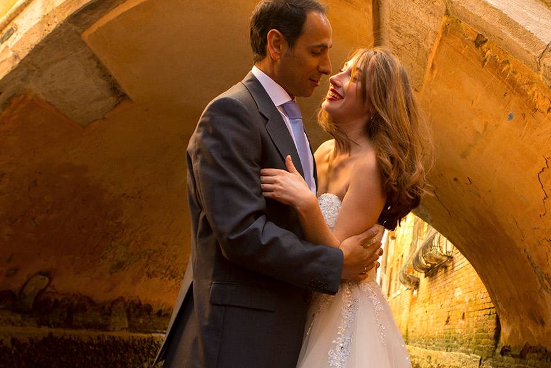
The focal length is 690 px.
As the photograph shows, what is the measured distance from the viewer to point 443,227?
6195 millimetres

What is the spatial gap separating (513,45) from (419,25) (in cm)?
68

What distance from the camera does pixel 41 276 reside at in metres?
6.92

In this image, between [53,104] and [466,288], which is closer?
[53,104]

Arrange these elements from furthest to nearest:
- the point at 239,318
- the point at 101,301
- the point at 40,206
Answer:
the point at 101,301
the point at 40,206
the point at 239,318

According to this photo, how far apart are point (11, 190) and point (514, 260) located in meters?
4.00

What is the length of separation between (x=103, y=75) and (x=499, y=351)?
4401 mm

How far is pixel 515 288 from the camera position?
17.1 feet

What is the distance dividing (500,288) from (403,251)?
32.4 feet

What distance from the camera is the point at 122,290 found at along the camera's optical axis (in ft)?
27.3

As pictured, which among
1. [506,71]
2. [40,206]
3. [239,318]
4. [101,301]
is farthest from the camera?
[101,301]

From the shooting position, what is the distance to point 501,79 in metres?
3.36

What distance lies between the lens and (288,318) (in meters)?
1.43

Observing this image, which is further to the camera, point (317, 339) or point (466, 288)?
point (466, 288)

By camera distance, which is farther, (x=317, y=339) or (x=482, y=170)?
(x=482, y=170)

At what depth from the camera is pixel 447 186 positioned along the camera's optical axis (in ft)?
16.4

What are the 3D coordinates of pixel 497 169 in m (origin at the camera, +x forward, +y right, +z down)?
(3.95, 1.31, -0.09)

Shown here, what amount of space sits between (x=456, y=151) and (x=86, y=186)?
356 centimetres

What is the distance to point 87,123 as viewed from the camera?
5.65 meters

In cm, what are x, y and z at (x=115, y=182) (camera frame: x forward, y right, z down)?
(666, -147, -1)

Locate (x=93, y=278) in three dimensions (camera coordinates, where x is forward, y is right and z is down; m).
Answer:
(7.65, -1.94, 1.02)

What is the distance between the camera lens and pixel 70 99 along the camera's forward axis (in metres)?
5.30

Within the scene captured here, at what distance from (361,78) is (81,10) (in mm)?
3312
